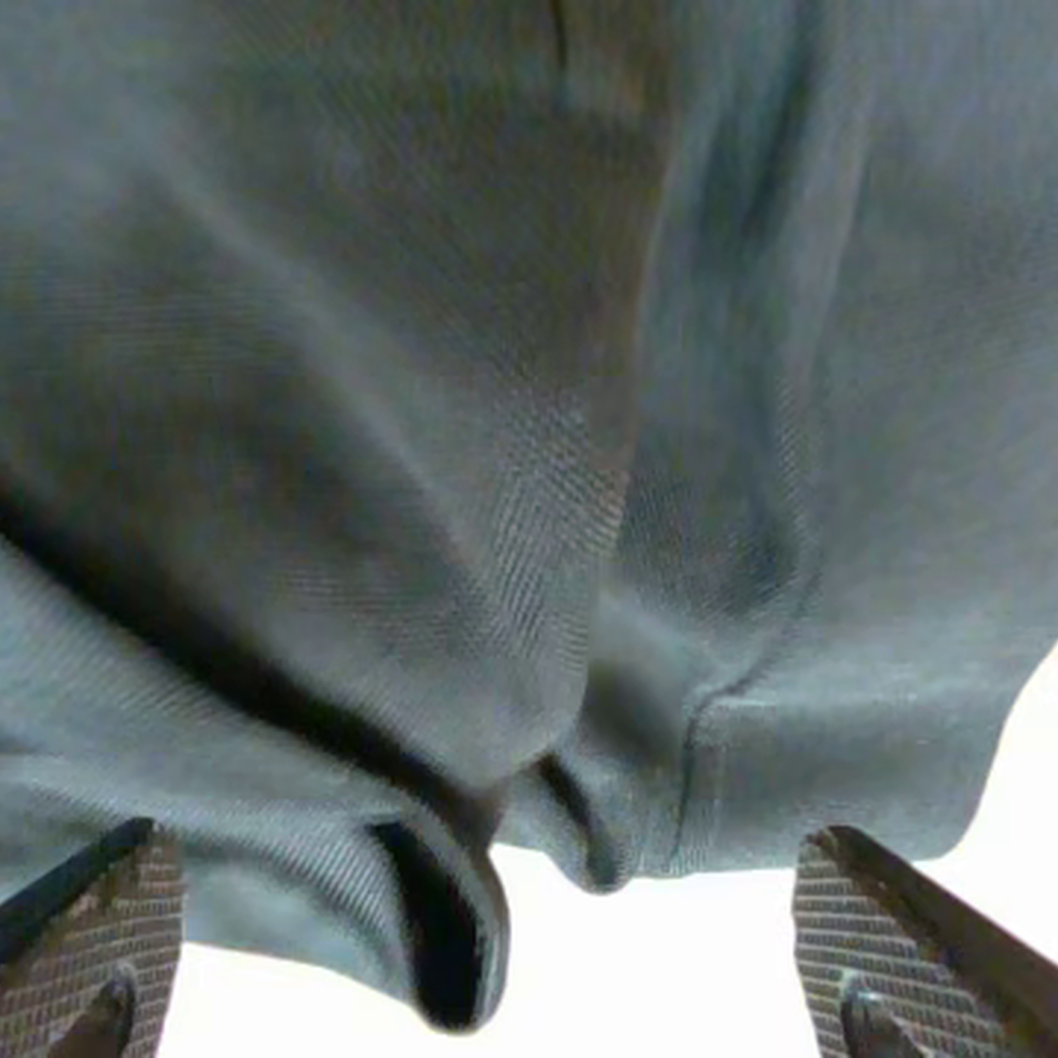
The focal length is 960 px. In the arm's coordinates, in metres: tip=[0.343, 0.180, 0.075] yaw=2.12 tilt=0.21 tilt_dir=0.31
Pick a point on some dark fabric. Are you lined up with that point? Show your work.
Dark fabric: pixel (659, 483)
Spot straight below the gripper: (512, 460)
Offset right in the image: about 0.022 m
Offset up in the image: about 0.005 m, ignoring height (the point only appears below the landing spot because of the viewpoint)
Image right, in the arm's axes = (cos(yaw), sin(yaw)) = (cos(2.12), sin(2.12)) = (-0.522, 0.853)
Image up, in the arm's axes = (-sin(yaw), cos(yaw)) = (-0.853, -0.522)
Move = offset right * image right + offset up * image up = 0.022 * (-0.522, 0.853) + 0.005 * (-0.853, -0.522) = (-0.016, 0.016) m
Target = tip + move = (0.343, 0.180) + (-0.016, 0.016) = (0.327, 0.196) m
Distance to move = sqrt((-0.016)^2 + 0.016^2) = 0.023 m
Lined up (within 0.02 m)? 0.023 >= 0.02, so no
